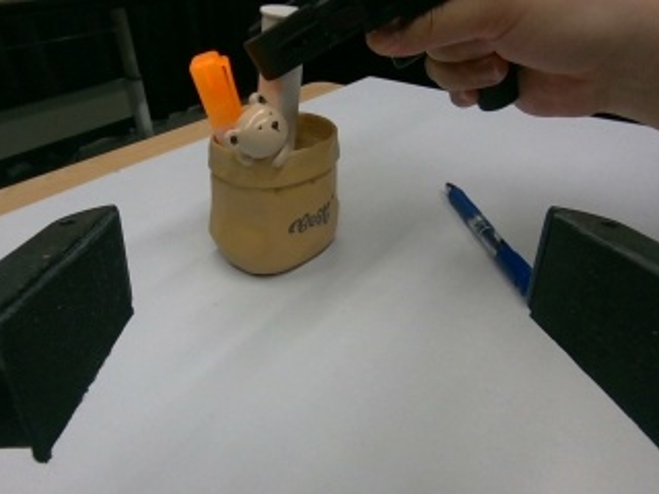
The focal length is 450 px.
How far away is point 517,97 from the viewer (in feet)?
0.87

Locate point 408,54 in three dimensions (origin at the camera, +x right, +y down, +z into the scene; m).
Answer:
(0.039, -0.096, 0.226)

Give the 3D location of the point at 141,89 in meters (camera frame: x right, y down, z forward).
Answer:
(-0.727, -0.608, 1.671)

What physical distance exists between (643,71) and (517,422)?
17.0 centimetres

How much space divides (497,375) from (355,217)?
0.514 feet

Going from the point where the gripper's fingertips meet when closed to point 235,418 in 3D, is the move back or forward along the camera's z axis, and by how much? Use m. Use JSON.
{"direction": "forward", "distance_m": 0.083}

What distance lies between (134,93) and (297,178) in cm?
169.3

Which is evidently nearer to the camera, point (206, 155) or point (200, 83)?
point (200, 83)

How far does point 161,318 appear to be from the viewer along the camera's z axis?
0.25 metres

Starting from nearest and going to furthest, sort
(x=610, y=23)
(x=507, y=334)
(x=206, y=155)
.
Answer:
1. (x=610, y=23)
2. (x=507, y=334)
3. (x=206, y=155)

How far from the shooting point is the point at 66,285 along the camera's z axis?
0.07 meters

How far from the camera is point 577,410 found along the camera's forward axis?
20.2 cm

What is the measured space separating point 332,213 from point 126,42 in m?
1.65

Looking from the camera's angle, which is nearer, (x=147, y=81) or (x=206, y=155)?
(x=206, y=155)

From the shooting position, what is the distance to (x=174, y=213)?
0.34 metres

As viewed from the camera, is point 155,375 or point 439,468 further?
point 155,375

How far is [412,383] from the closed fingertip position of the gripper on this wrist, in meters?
0.12

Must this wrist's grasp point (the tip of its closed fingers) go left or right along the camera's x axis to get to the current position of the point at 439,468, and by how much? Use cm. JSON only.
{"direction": "right", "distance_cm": 4.2}

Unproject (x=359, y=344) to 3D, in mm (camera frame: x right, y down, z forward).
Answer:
(15, 50, 232)

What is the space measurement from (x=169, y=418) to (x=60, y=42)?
6.885 feet

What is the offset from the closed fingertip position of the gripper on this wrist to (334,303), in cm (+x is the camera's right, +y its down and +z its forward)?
(0.1, 3.0, 14.5)

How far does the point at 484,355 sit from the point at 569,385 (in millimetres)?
38

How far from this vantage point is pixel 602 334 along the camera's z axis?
80mm

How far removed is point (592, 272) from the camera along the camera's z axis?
81 millimetres

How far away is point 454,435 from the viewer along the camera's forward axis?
0.625 feet

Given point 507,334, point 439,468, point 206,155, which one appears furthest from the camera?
point 206,155

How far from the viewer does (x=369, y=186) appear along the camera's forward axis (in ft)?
1.24
